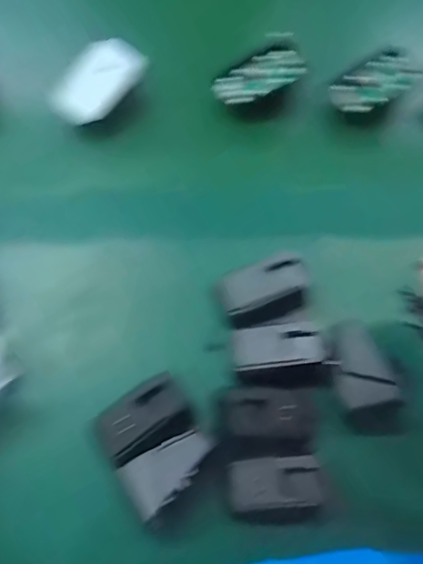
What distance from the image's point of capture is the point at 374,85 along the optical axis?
1.510 ft

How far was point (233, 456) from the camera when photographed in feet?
1.155

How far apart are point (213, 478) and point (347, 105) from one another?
1.091 feet

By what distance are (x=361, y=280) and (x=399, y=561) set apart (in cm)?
27.3

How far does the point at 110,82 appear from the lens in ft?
1.402

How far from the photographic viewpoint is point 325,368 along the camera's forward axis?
0.360 meters

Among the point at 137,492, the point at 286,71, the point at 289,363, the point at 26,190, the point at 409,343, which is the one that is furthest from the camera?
the point at 26,190

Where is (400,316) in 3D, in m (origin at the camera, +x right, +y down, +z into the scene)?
(0.148, 0.027, 0.408)

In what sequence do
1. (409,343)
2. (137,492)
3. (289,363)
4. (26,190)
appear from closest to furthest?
(137,492), (289,363), (409,343), (26,190)

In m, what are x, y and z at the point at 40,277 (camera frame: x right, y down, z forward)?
(-0.130, -0.003, 0.389)

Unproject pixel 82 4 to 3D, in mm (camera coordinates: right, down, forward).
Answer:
(-194, -416, 784)

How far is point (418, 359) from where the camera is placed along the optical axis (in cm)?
39.6

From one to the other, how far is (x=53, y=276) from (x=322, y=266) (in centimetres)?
24.2

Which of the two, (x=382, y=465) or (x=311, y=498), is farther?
(x=382, y=465)

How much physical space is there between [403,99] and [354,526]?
374 mm

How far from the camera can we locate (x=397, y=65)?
462mm

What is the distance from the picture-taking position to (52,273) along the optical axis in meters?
0.394

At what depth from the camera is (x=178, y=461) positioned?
12.68 inches

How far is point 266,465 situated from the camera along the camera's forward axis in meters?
0.333

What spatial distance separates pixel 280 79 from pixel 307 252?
15.3 cm

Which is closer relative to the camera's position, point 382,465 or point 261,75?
point 382,465

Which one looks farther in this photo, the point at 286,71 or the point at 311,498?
the point at 286,71
